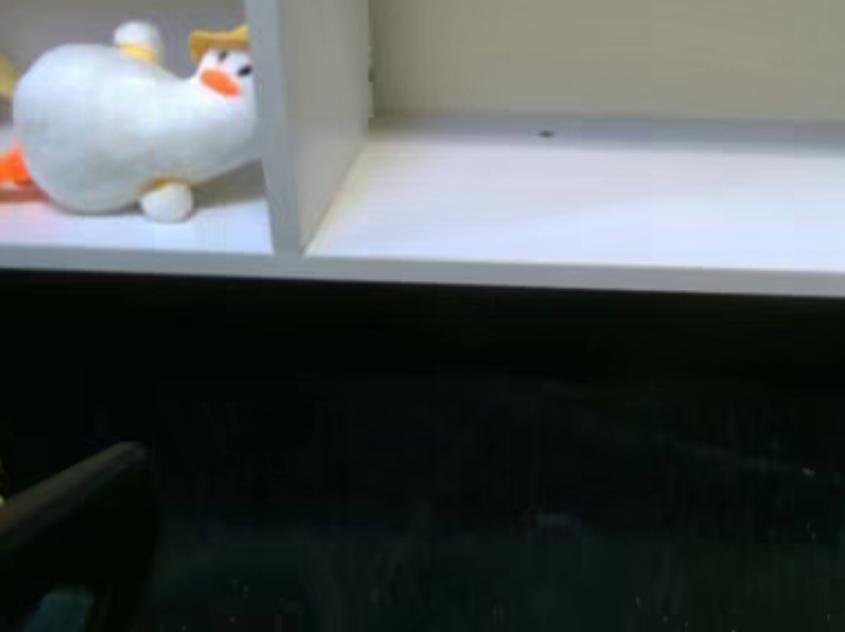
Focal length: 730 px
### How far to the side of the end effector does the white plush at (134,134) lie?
Left: 0.169 meters

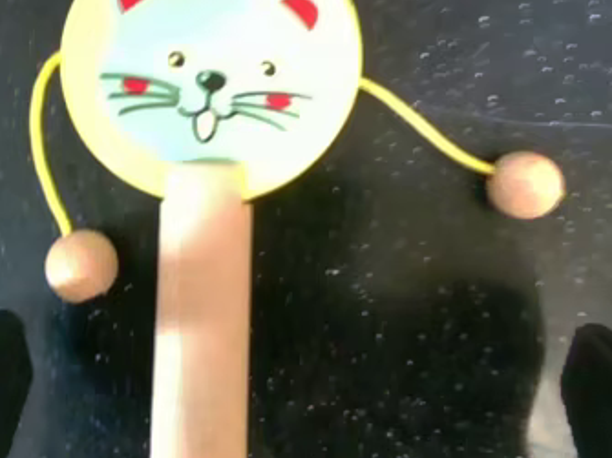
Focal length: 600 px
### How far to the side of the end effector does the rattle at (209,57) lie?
Left: 0.014 meters

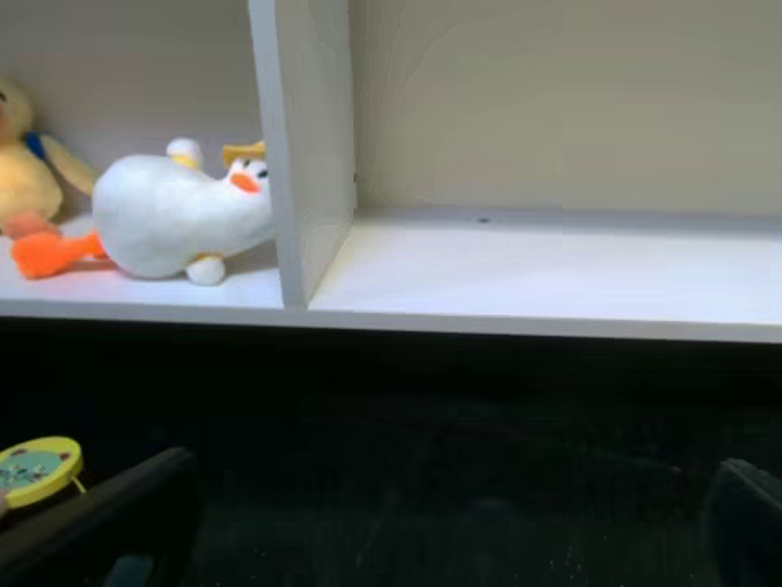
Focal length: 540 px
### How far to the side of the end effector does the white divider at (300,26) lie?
Left: 0.091 meters

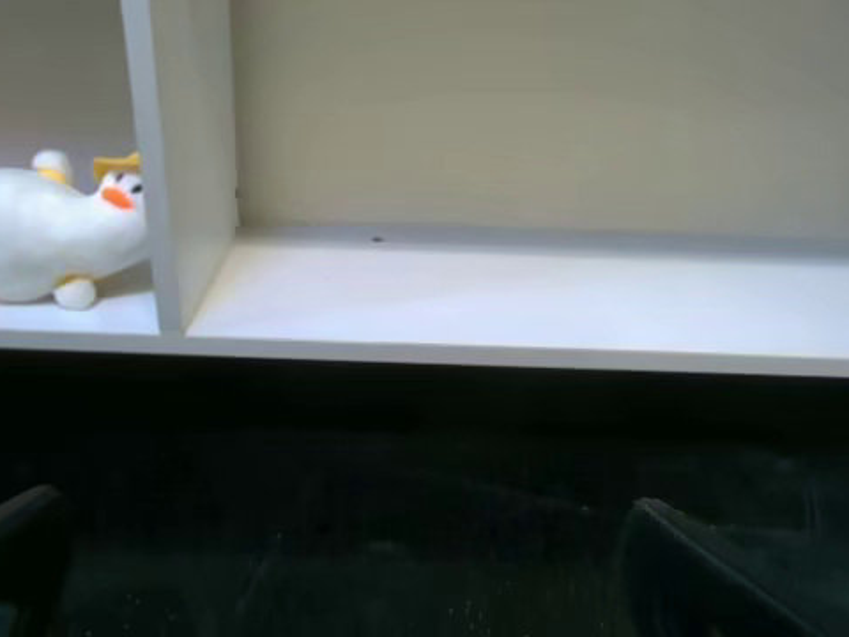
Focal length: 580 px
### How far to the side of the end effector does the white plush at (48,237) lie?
Left: 0.169 meters

